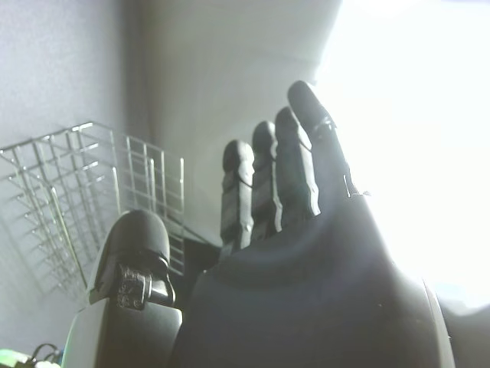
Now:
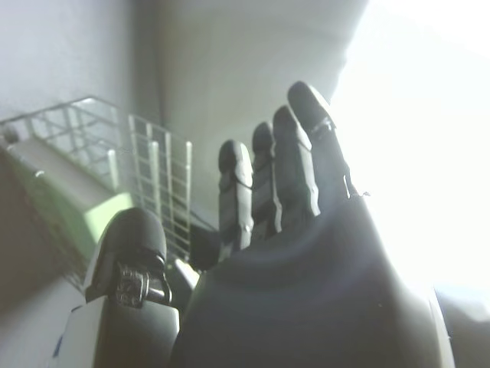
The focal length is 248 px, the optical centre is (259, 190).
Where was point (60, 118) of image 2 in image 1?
[63, 141]
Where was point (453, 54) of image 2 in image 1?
[407, 74]
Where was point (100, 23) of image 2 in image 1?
[99, 57]
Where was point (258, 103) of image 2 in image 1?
[242, 121]
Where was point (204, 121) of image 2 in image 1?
[194, 139]
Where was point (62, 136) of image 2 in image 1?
[65, 158]
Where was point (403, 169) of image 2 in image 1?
[376, 175]
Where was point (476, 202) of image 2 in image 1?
[444, 201]
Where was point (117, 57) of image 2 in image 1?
[113, 86]
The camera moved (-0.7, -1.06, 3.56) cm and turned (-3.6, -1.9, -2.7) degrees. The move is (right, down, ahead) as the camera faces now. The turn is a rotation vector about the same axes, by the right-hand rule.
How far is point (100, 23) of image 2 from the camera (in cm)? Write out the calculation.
Match in image 1: (99, 57)
Lens distortion: small
Without the rotation = (99, 57) rotated by (3.6, 1.9, 2.7) degrees = (112, 32)
Disparity in x = 112 - 100 = 12 px
Pixels from centre = 112 - 259 = -147 px
Depth = (focal length * move right - pixels from centre * move ahead) / disparity = (248 * (-0.7) - (-147) * 3.56) / 12 = (-173.6 - (-523.32)) / 12 = 349.72 / 12 = 29.1 cm
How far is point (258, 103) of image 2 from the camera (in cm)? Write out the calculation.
Match in image 1: (242, 121)
Lens distortion: small
Without the rotation = (242, 121) rotated by (3.6, 1.9, 2.7) degrees = (254, 103)
Disparity in x = 254 - 258 = -4 px, too small to triangulate
Depth by eye ≈ 41.0 cm
